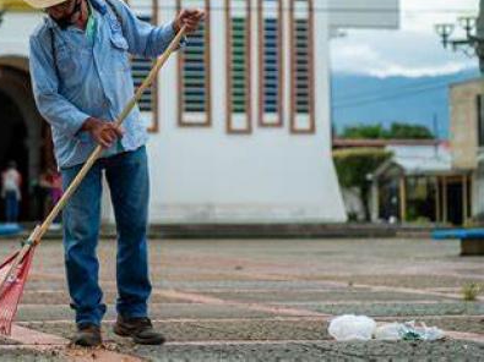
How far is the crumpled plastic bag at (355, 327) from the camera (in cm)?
675.4
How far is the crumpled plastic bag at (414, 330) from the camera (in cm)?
670.7
